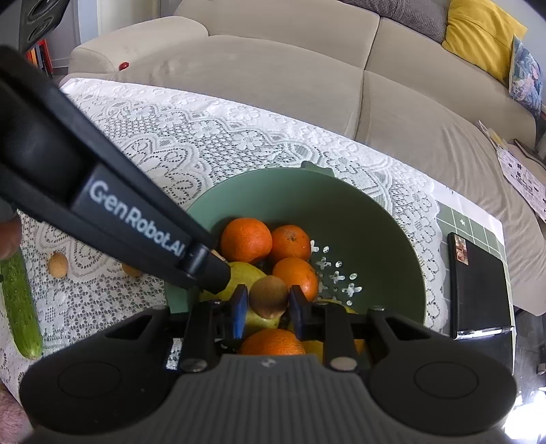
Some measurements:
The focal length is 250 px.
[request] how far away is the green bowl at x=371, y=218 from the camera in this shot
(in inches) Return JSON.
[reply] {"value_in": 9.0}
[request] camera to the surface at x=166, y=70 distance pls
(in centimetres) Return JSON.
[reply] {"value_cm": 56.1}
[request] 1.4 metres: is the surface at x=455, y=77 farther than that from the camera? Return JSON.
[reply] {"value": false}
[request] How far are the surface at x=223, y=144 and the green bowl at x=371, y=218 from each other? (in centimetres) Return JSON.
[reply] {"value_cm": 25.5}
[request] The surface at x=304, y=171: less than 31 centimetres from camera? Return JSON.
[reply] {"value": true}
